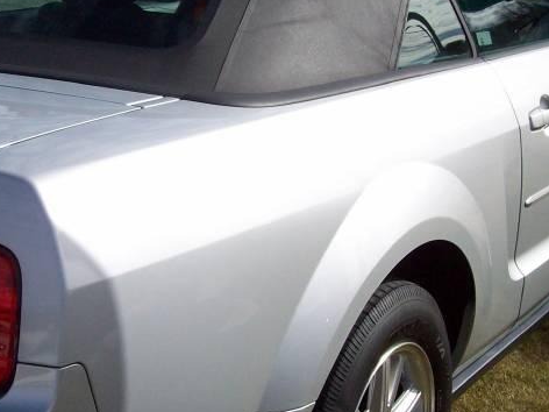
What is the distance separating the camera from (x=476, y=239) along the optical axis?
295 centimetres

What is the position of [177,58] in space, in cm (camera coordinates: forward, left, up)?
(256, 20, 31)

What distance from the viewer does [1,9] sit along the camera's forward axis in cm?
294

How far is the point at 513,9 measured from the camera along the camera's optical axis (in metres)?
3.67

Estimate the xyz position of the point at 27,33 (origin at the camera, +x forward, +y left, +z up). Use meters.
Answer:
(2.78, 0.57, 0.40)

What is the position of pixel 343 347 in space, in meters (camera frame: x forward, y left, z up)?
(2.44, -0.14, -0.28)

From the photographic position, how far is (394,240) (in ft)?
8.34

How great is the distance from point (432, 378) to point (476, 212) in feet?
1.34

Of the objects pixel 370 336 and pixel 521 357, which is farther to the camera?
pixel 521 357

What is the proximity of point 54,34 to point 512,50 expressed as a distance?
1366mm

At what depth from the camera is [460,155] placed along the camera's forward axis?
2.89 meters

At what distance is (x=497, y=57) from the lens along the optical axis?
3.34 metres

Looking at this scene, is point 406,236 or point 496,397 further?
point 496,397

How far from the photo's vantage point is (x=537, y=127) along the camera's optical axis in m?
3.30

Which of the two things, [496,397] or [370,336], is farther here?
[496,397]

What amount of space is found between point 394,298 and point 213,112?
1.87 ft

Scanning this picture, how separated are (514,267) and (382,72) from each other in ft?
2.43

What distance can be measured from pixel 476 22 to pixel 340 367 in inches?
52.5

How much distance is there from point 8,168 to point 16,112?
374 mm

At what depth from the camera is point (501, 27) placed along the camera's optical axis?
353 centimetres

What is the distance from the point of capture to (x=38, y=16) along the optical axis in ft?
9.35
